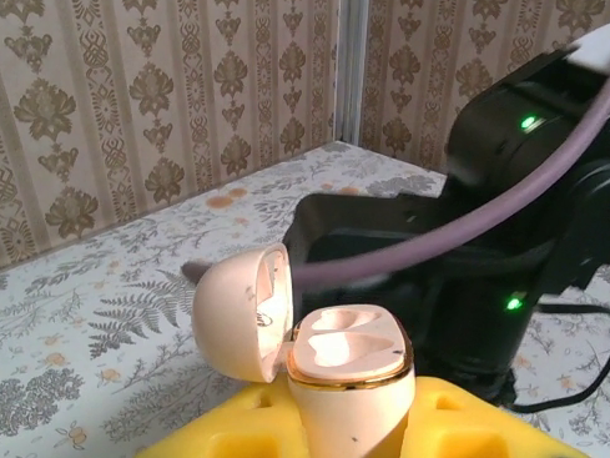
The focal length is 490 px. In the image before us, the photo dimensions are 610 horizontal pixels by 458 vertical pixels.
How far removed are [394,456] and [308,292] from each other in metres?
0.112

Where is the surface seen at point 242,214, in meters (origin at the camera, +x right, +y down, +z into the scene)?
(-0.089, -0.022, 0.716)

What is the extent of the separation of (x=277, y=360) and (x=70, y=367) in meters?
0.440

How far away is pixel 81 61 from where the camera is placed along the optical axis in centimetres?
60.9

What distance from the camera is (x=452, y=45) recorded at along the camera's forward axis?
0.823m

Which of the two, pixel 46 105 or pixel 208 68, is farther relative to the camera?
pixel 208 68

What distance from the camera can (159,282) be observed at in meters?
0.572

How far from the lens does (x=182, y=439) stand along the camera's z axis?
0.236ft

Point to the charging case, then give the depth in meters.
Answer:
[348, 417], 0.073 meters

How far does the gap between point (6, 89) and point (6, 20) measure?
72 millimetres

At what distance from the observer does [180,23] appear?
0.687 m

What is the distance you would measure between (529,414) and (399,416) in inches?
15.84

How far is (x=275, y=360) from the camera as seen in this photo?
0.086 m

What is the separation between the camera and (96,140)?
65.8 centimetres

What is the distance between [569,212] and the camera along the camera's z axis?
0.172 meters

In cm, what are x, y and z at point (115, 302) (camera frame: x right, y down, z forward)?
(-20.3, 7.9, 54.0)

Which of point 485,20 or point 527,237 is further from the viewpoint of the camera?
point 485,20
